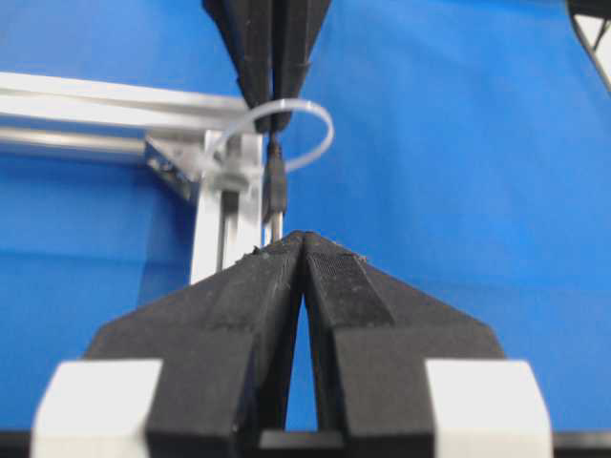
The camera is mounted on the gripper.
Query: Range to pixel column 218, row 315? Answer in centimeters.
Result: Depth: 8.4cm.
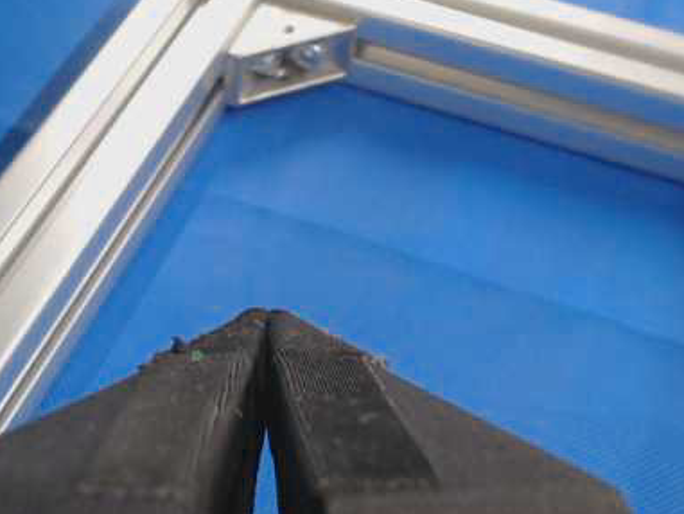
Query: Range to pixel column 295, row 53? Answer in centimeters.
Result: Depth: 32.7cm.
